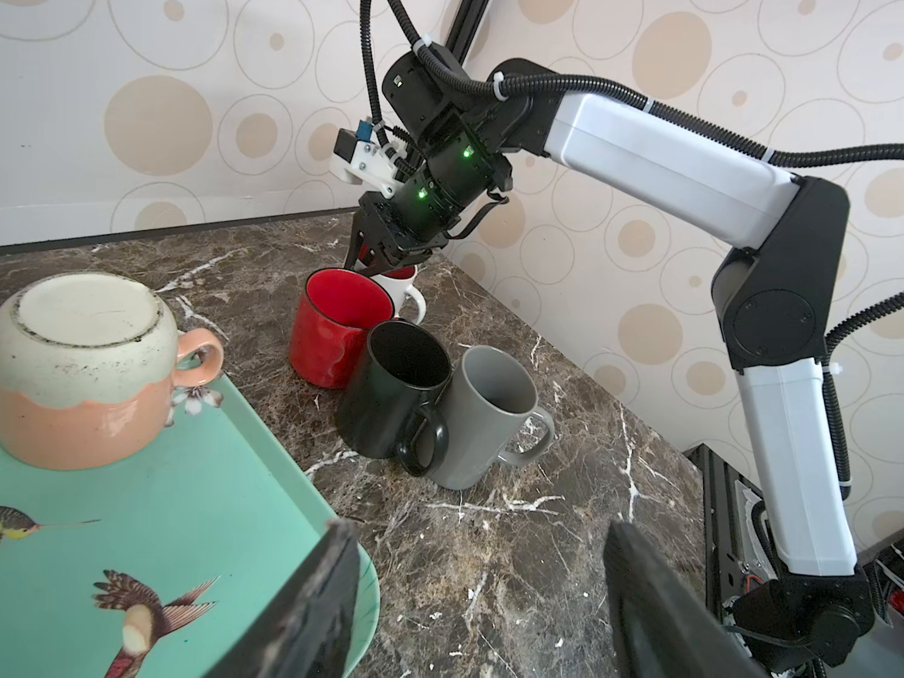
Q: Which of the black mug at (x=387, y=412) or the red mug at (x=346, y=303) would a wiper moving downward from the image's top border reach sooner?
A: the red mug
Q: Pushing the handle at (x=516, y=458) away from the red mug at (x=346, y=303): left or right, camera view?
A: right
